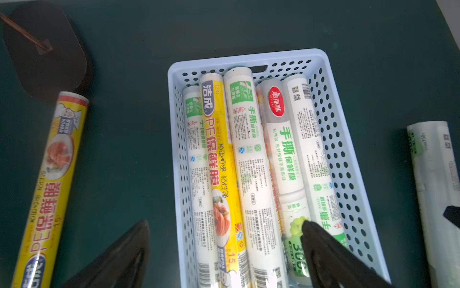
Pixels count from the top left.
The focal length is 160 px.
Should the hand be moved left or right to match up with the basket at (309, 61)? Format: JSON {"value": "right"}
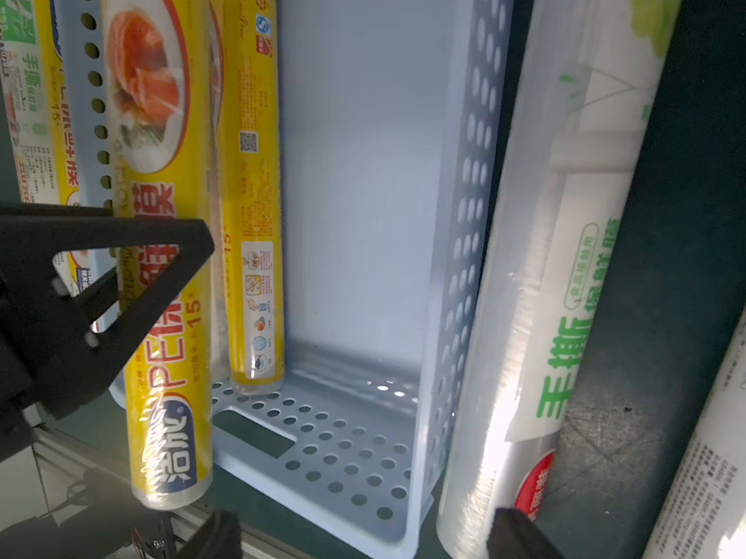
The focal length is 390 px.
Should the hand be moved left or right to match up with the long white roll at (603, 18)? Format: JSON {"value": "right"}
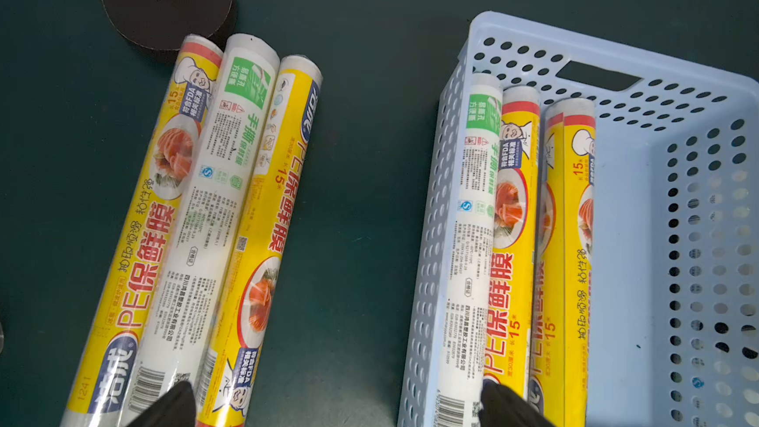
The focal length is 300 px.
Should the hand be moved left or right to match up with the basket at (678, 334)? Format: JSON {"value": "right"}
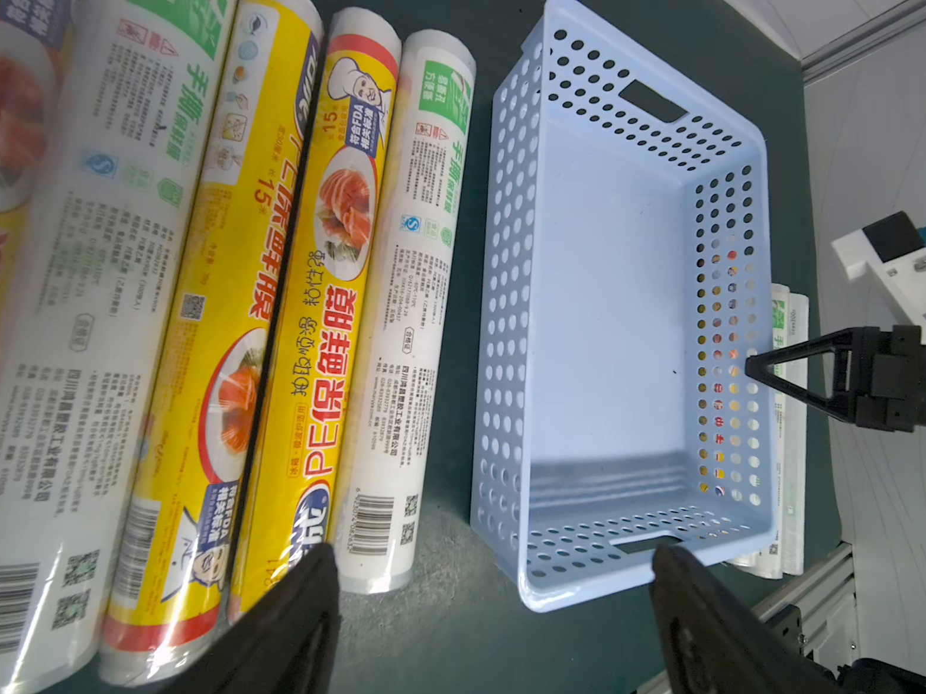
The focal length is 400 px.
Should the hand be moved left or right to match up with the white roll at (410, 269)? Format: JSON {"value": "left"}
